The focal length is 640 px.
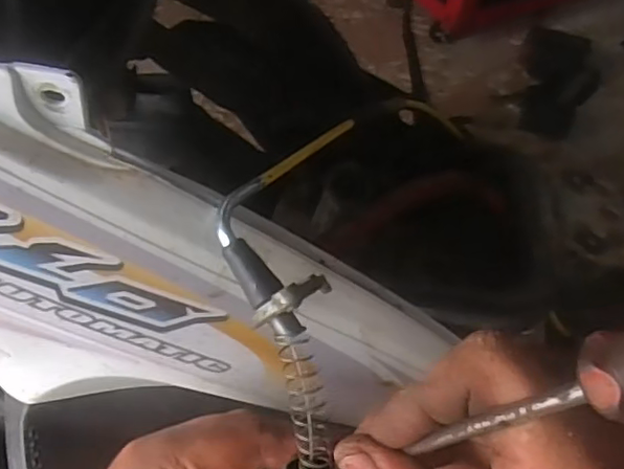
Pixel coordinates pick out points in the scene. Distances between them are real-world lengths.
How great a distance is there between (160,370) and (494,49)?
1.245 m

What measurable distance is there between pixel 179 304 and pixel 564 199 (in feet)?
0.861

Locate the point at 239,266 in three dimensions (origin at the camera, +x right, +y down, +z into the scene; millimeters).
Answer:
(-26, 11, 227)

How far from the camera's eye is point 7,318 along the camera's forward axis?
236 millimetres

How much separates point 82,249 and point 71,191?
0.022m

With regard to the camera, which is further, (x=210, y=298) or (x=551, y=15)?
(x=551, y=15)

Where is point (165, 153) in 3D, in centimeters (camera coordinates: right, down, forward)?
(-13.3, -7.4, 56.7)

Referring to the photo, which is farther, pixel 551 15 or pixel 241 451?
pixel 551 15

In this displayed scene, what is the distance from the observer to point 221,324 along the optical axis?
251 mm

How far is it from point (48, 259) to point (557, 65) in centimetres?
117.3

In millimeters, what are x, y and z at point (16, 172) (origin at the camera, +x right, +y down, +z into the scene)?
(-102, -22, 211)

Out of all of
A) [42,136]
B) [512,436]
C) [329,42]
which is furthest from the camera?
[329,42]

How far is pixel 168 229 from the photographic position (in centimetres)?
23.3

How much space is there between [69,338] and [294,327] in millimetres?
92

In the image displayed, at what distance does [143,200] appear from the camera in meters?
0.228

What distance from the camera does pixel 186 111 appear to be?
566mm

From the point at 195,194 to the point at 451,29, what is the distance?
114.4 centimetres

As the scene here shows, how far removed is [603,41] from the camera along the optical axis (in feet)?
4.602

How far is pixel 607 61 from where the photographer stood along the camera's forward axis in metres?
1.410

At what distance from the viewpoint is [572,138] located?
3.818ft

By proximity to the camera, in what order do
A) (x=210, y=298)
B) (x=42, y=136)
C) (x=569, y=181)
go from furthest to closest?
(x=569, y=181)
(x=210, y=298)
(x=42, y=136)

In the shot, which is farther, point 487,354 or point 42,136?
point 42,136

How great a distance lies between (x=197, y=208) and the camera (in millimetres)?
237
